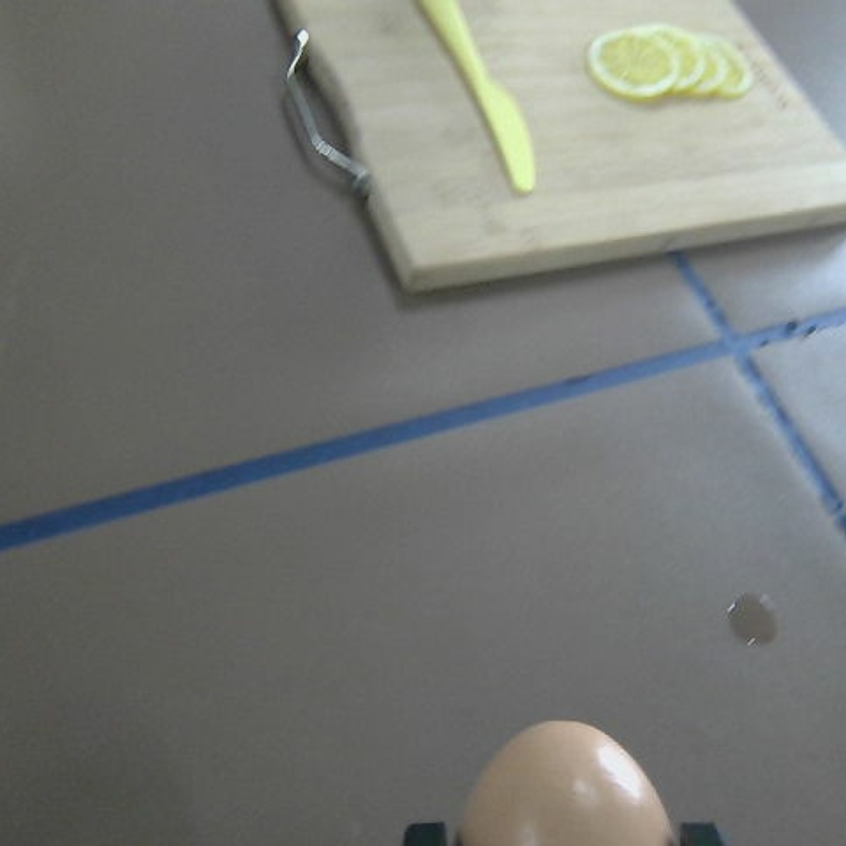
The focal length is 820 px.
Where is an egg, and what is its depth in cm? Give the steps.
Position in the image: (563, 785)
Endpoints: (476, 783), (651, 783)
Size in the image = 651 - 476 = 175 px
Actual size ~ 3.4 cm
Depth = focal length * actual size / size in the image = 820 * 3.4 / 175 = 15.9 cm
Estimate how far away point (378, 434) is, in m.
0.326
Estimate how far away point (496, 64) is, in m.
0.426
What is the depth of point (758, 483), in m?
0.358
